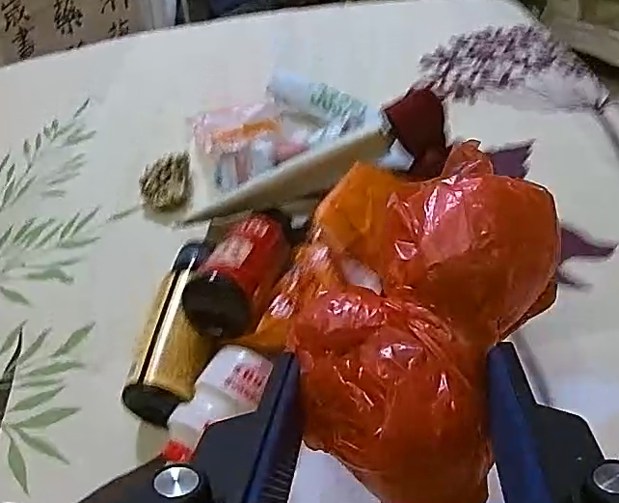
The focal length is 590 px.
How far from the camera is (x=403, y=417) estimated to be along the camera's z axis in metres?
0.104

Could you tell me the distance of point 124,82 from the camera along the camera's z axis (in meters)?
0.391

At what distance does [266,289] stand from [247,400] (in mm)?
39

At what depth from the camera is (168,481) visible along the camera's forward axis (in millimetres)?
80

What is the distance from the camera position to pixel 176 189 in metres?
0.270

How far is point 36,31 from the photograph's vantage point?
0.919m

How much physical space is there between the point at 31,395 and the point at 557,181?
0.784ft

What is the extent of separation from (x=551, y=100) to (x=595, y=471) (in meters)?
0.274

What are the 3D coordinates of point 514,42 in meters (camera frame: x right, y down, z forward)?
(0.135, -0.140, 0.361)

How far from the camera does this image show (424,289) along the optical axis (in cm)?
12.1

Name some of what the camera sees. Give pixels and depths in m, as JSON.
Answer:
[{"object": "red bag", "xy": [401, 405], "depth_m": 0.105}]

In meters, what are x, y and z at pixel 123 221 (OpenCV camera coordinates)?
(-0.089, -0.013, 0.272)

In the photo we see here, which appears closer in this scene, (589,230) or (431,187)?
(431,187)

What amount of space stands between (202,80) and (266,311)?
0.783 ft

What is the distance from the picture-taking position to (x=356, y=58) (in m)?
0.369

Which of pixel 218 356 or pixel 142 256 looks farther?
pixel 142 256

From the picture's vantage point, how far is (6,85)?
0.433 m

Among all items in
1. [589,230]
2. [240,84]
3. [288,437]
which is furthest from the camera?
[240,84]
